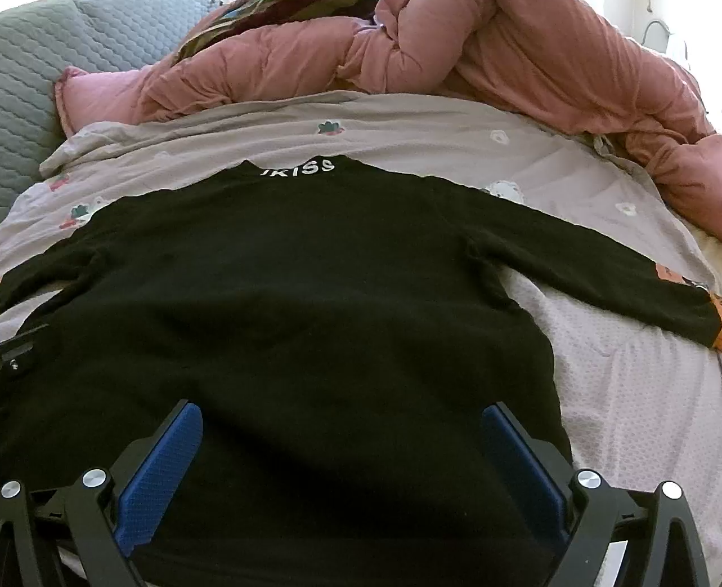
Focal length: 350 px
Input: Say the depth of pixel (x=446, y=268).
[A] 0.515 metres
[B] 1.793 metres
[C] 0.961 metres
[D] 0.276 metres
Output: [D] 0.276 metres
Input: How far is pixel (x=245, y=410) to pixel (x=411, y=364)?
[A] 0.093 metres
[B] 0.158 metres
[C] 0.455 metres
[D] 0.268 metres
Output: [A] 0.093 metres
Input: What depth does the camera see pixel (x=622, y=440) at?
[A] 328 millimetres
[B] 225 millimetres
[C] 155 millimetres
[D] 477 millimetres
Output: [C] 155 millimetres
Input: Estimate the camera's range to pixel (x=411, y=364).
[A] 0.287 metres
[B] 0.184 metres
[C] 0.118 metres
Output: [B] 0.184 metres
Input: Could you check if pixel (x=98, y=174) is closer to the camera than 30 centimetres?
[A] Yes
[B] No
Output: [B] No
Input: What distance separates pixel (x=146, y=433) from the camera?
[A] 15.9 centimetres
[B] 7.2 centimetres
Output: [A] 15.9 centimetres
